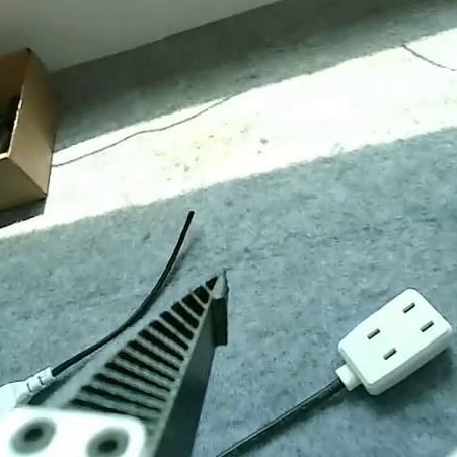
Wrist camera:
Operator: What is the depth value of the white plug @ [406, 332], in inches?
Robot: About 8.7 in
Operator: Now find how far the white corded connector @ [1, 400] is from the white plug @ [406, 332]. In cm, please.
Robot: About 22.9 cm
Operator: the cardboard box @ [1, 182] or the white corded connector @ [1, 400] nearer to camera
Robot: The white corded connector
